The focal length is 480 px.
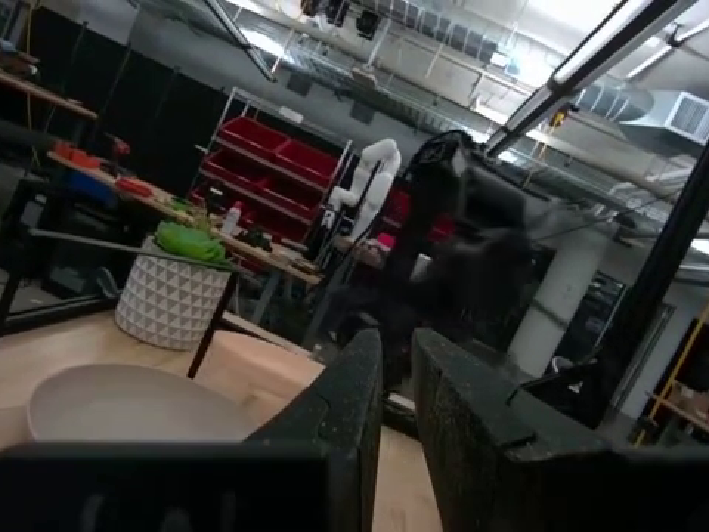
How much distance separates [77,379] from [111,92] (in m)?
4.554

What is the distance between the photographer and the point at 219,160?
404.0cm

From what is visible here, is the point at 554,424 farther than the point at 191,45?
No

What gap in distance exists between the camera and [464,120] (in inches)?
176.44

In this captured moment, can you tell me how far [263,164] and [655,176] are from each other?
320.5cm

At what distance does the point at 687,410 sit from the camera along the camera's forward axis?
3.490 m

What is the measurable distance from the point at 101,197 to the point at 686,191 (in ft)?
10.125

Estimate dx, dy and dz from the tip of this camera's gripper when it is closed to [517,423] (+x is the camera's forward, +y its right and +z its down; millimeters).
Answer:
(-46, 11, 1)

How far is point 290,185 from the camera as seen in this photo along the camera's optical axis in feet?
12.984

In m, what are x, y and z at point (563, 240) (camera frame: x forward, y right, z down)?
(4.484, 1.972, -0.243)

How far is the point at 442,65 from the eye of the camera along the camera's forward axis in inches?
165.17

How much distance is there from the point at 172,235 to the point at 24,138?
11.303 feet

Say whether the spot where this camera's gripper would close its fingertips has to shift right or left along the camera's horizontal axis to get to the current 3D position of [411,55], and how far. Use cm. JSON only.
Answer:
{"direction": "right", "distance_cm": 49.2}

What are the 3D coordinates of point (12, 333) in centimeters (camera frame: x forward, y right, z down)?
(51.7, -37.1, 7.3)

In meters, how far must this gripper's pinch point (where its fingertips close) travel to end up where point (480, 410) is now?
0.043

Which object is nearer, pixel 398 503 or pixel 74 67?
pixel 398 503

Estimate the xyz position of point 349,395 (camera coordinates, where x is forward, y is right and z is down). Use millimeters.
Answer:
(72, -1, 20)

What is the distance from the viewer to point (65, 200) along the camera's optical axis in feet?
9.297

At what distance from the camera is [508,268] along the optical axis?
0.416 m

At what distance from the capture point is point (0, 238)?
2.811 metres

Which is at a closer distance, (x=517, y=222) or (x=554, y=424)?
(x=554, y=424)

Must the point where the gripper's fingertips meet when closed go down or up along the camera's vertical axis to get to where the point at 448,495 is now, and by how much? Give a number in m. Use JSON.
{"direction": "down", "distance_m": 0.018}

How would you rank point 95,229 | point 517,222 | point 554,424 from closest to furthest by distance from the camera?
1. point 554,424
2. point 517,222
3. point 95,229

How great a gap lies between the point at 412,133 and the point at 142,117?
249.0 centimetres

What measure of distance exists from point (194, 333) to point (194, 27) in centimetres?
483.9

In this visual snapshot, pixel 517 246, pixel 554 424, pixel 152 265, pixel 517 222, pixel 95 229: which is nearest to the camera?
pixel 554 424

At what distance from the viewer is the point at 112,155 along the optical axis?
10.460 ft
